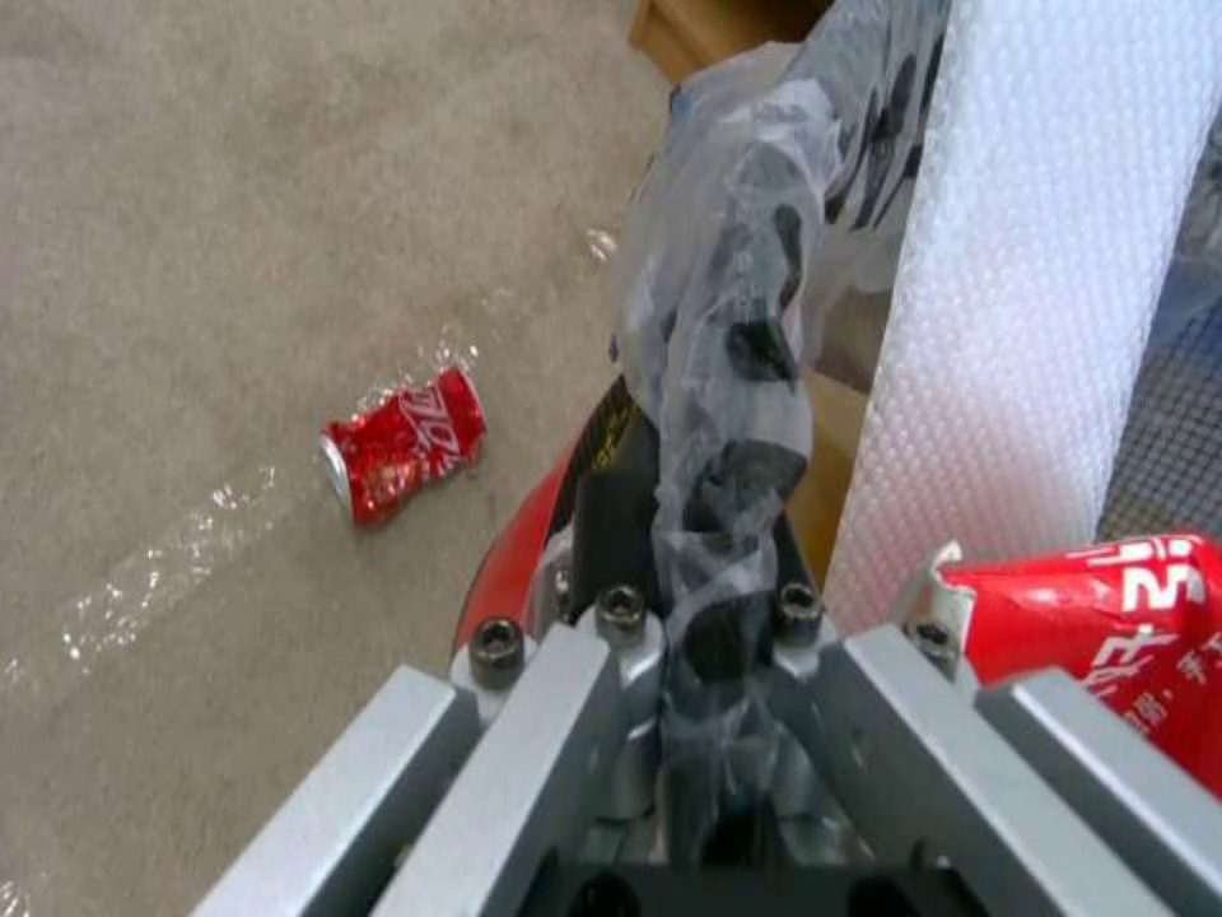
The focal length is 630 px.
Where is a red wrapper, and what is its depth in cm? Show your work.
Position in the image: (409, 443)
Edge pixels: (332, 483), (482, 410)
Size in pixels = √((482 − 332)² + (483 − 410)²) = 167 px
Real size ≈ 12.1 cm
Distance = focal length × real size / size in pixels = 630 × 12.1 / 167 = 45.6 cm
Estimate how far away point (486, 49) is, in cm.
75.1
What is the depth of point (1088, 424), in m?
0.141
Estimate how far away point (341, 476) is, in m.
0.451
